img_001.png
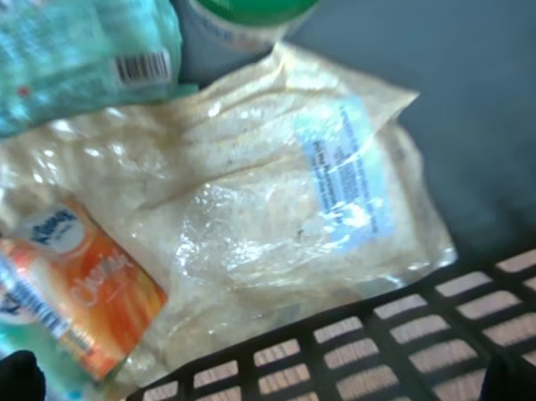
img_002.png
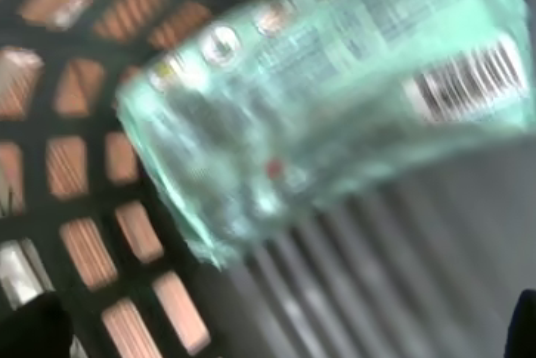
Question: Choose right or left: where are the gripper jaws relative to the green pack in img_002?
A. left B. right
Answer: A

